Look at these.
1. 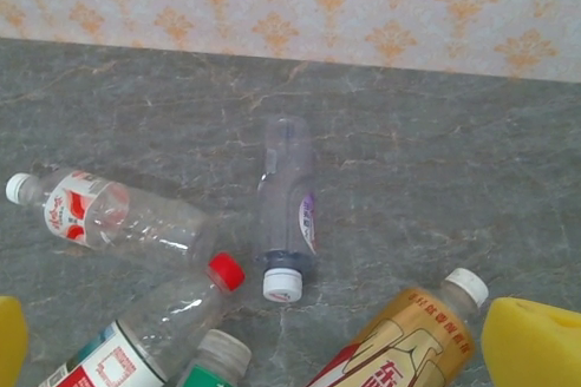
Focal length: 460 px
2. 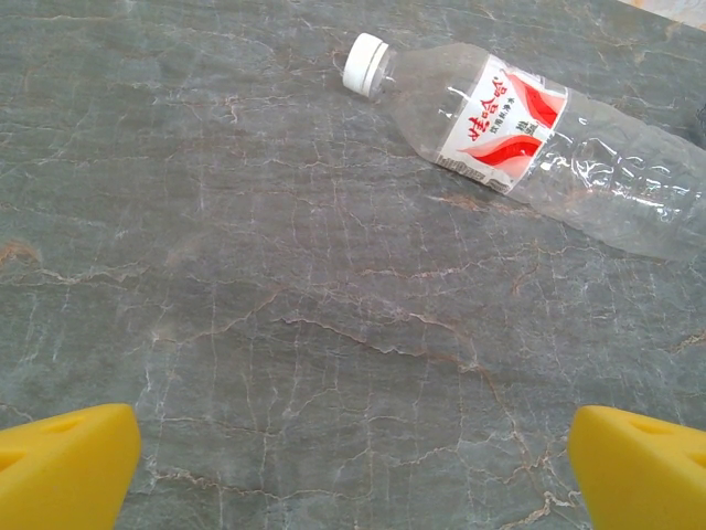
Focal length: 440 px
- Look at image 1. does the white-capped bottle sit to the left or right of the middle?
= left
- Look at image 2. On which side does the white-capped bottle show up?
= right
